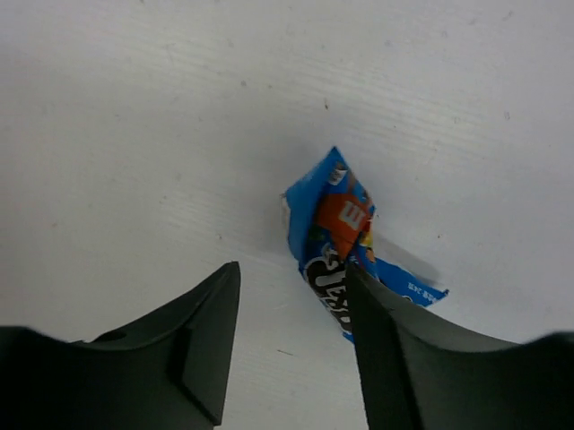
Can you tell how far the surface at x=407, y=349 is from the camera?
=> 6.6 cm
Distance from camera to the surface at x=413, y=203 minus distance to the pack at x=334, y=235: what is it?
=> 3.4 cm
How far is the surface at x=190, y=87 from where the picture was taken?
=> 18.3 cm
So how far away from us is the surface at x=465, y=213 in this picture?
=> 18.8 cm
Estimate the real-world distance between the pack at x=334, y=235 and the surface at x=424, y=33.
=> 10.8 cm
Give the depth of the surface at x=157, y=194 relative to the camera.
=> 19.9 cm
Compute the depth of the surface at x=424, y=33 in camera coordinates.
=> 16.9 cm
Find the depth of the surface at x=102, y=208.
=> 20.4 cm
